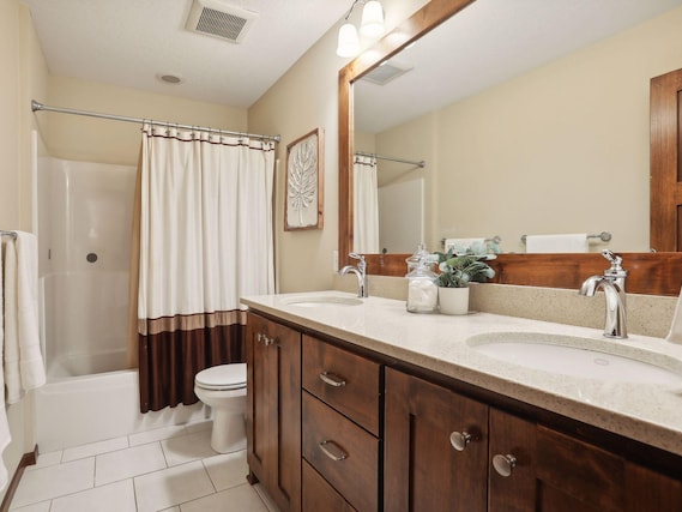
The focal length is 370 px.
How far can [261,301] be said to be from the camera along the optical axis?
1613mm

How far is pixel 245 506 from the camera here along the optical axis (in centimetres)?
161

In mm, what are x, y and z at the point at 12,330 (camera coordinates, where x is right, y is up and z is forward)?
(-1223, -276, 1341)

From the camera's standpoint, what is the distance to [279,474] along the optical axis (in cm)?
141

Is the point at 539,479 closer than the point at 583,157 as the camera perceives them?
Yes

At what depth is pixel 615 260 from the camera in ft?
3.04

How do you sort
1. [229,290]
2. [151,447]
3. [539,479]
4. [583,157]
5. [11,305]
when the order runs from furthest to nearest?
[229,290] → [151,447] → [11,305] → [583,157] → [539,479]

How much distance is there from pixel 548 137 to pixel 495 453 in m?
0.91

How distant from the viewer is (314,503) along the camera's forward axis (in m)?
1.18

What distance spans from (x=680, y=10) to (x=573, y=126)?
30 centimetres

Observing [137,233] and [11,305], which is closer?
[11,305]

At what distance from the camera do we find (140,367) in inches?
87.0

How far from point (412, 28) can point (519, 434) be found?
1541 mm

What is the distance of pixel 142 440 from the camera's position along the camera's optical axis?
2.15 metres

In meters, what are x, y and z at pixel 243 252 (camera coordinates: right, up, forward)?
(-0.66, 0.02, 2.51)

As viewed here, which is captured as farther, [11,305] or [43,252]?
[43,252]

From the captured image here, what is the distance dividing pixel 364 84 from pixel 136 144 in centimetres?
201

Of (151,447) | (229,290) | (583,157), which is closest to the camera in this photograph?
(583,157)

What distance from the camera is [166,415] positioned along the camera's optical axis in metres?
2.33

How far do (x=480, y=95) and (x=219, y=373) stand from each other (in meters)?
1.88

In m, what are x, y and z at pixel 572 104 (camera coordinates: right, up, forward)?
(0.64, 0.42, 1.07)

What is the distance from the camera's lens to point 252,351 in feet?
5.42

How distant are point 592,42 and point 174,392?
8.48ft
